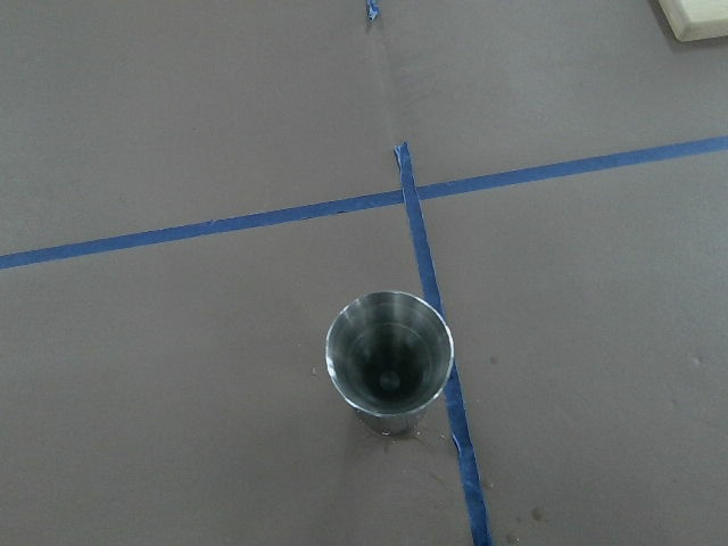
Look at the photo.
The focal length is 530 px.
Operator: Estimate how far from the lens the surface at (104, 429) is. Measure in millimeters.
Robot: 312
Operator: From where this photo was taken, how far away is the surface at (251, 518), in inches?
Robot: 11.4
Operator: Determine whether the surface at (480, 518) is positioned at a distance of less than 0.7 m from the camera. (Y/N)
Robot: Y
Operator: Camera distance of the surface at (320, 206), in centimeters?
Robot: 35.4
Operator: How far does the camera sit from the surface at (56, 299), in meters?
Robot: 0.343
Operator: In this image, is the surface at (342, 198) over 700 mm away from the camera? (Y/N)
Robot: N
